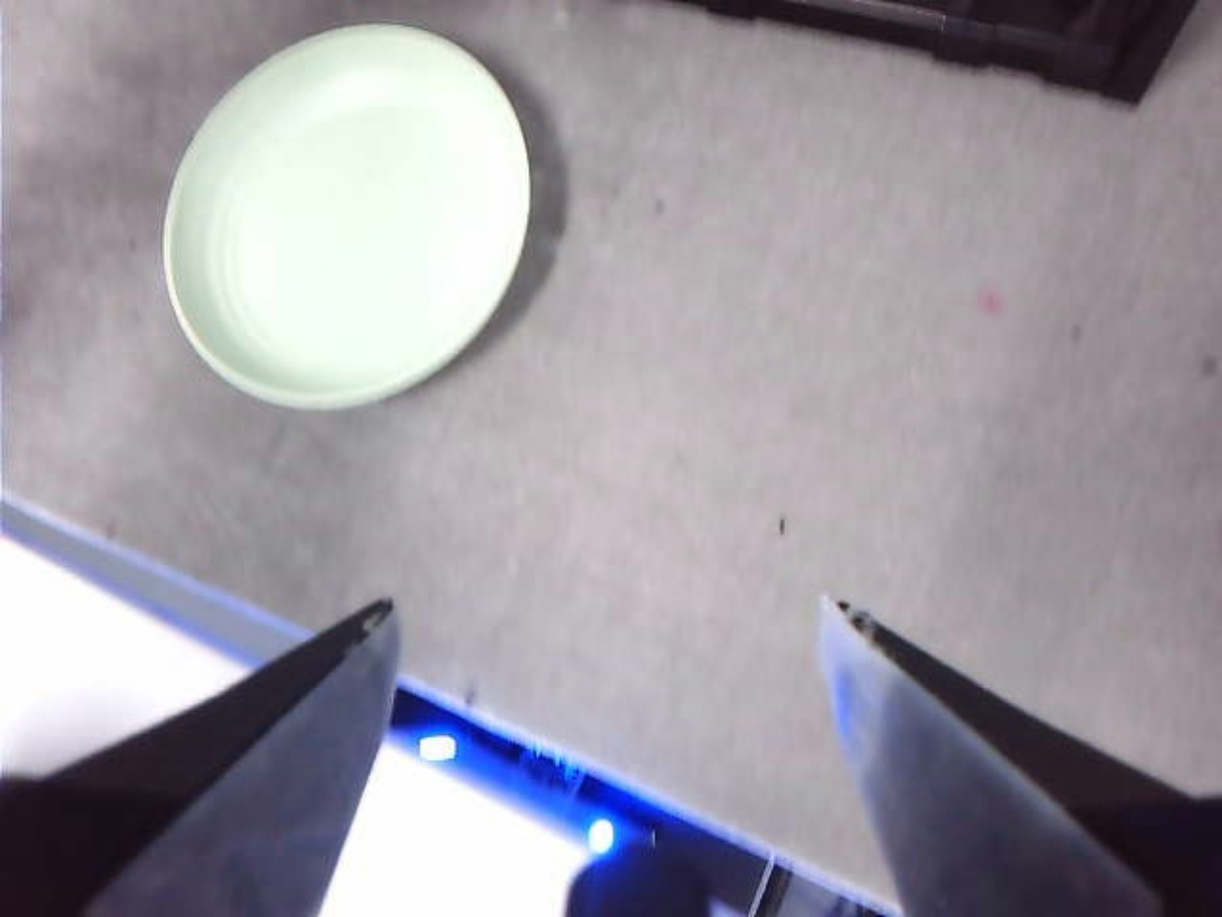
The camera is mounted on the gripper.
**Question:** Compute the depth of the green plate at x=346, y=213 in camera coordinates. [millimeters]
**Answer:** 458 millimeters

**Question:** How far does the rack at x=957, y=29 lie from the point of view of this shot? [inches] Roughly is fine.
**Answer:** 15 inches

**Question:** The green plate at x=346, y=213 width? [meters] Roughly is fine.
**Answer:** 0.20 meters

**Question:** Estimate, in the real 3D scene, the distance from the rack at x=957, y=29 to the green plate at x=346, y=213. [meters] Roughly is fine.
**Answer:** 0.31 meters

